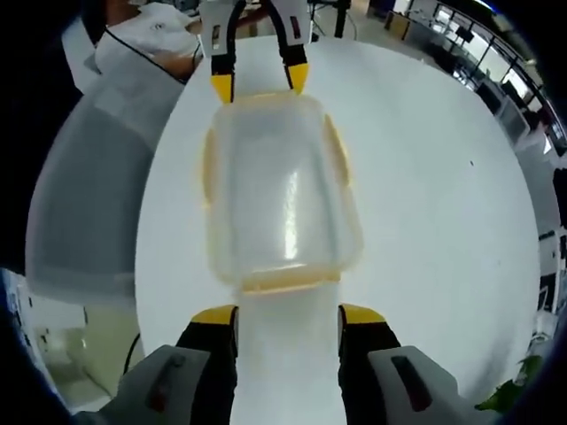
> Please estimate how far the point at [237, 181] lies from the point at [201, 171]. Give it in cm.
5.6 centimeters
> From the camera, how far is the point at [426, 317]? Give it in cm.
16.3 centimeters
> The point at [184, 92] closer than the point at [201, 171]? Reply YES or NO.
NO
